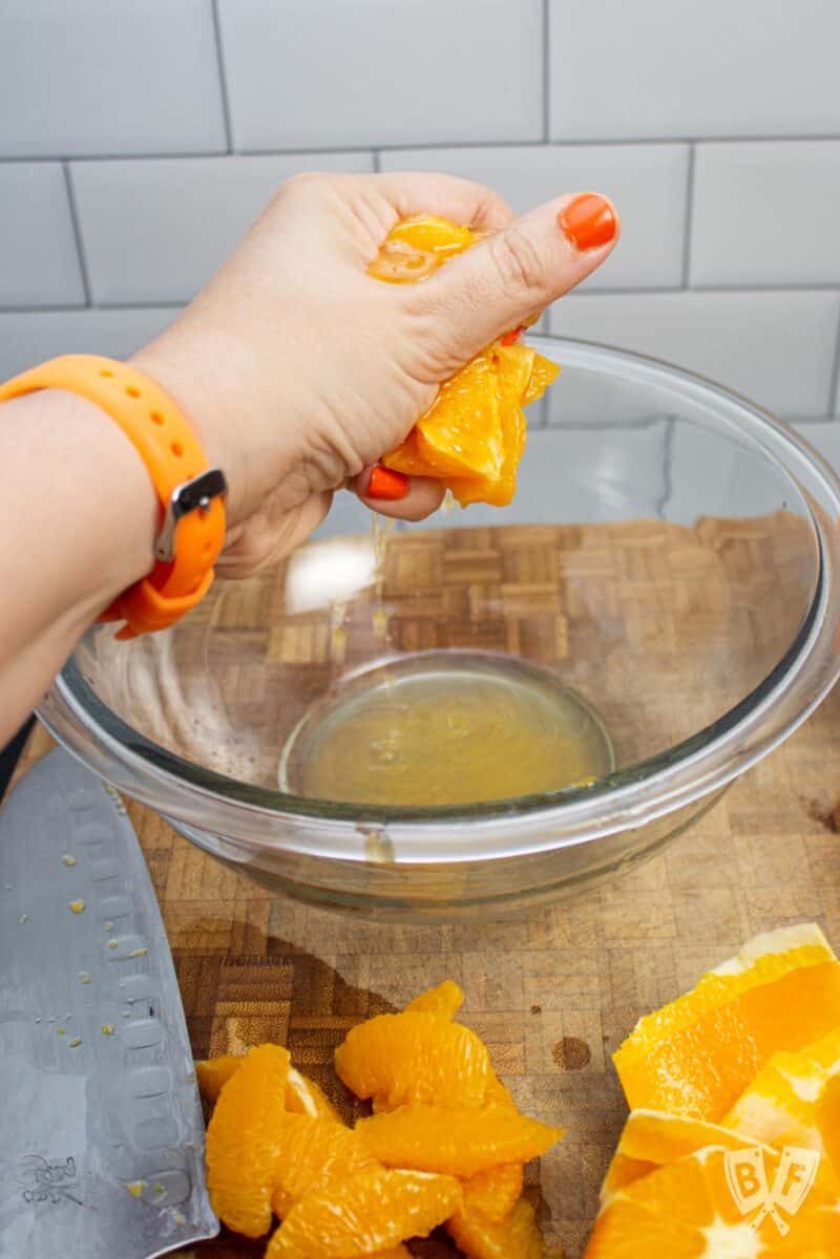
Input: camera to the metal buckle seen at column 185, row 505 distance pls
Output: The metal buckle seen at column 185, row 505 appears at a camera distance of 47.7 centimeters.
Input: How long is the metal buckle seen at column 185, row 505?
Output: In the real world, the longest dimension of the metal buckle seen at column 185, row 505 is about 2.6 centimeters.
